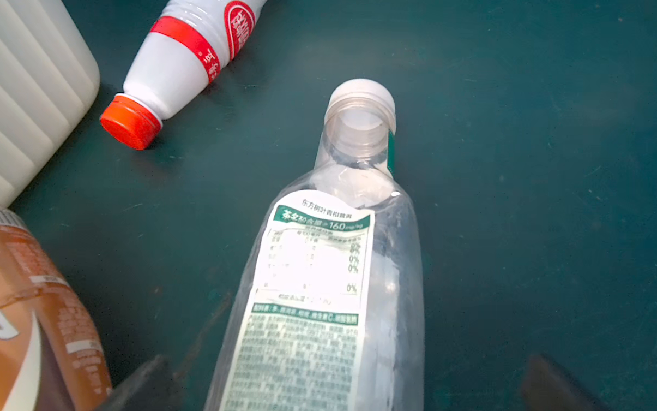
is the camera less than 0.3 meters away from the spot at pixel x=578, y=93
Yes.
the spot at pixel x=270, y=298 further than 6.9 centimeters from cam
Yes.
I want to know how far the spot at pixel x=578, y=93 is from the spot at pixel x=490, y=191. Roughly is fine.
That's roughly 10 centimeters.
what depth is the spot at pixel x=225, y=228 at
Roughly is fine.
The camera is 21 centimeters from the spot at pixel x=225, y=228.
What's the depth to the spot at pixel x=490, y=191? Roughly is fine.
20 centimeters or so.
